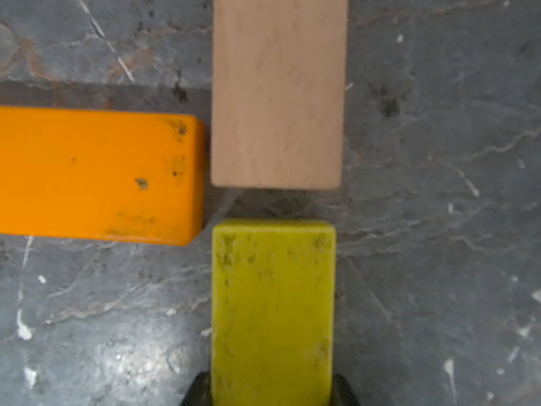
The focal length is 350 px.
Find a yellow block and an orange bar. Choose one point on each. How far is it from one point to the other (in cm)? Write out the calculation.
Yellow block: at (272, 259), depth ≈ 7.9 cm
Orange bar: at (6, 170), depth ≈ 8.0 cm
Offset across the image ≈ 6.4 cm
Depth offset = 8.0 - 7.9 = 0.1 cm
Distance = √(offset across the image² + depth offset²) = √(6.4² + 0.1²) = 6.4 cm
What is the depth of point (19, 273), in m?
0.10
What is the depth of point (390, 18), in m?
0.09
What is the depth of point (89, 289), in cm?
9.6
